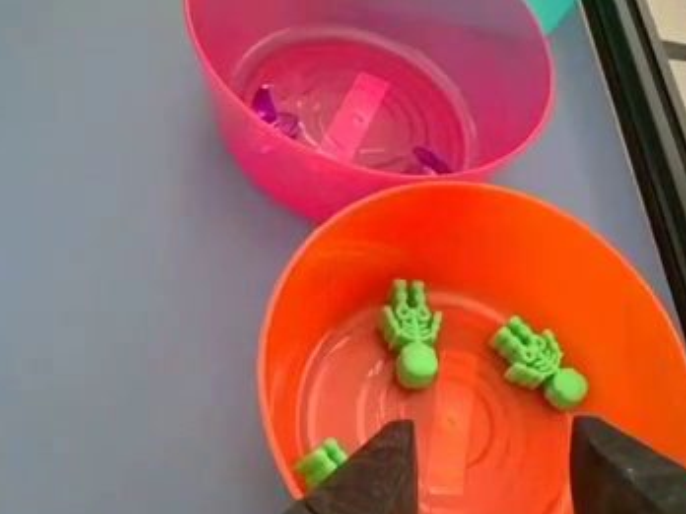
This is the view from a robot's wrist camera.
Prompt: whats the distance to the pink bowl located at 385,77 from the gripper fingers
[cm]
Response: About 19.0 centimeters.

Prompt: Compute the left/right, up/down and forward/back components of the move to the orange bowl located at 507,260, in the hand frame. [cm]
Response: Right by 1.4 centimeters, up by 1.0 centimeters, forward by 10.3 centimeters.

